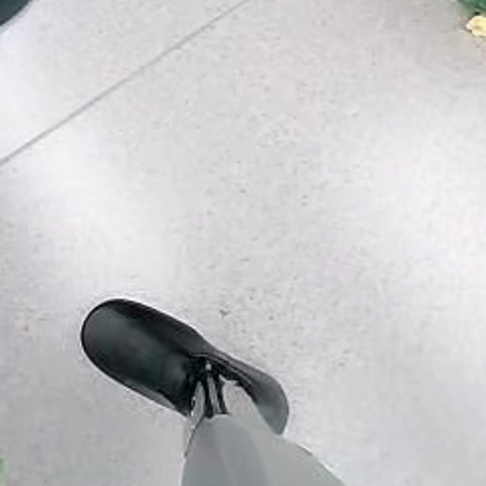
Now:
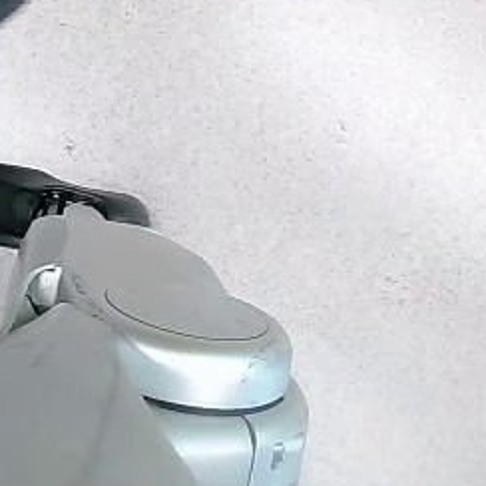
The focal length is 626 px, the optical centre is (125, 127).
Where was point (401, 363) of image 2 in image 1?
out of view
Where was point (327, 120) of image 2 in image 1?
out of view
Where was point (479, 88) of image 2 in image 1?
out of view
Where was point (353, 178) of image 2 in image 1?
out of view
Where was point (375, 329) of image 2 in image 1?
out of view
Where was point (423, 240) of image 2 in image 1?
out of view
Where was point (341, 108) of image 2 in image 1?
out of view
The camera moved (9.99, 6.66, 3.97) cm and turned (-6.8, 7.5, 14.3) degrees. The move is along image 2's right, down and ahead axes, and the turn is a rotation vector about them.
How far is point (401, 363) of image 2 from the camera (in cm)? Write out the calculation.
Match in image 1: out of view, so can't triangulate
Depth by eye ≈ 55.0 cm
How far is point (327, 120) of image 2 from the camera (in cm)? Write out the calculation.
Match in image 1: out of view, so can't triangulate
Depth by eye ≈ 57.8 cm
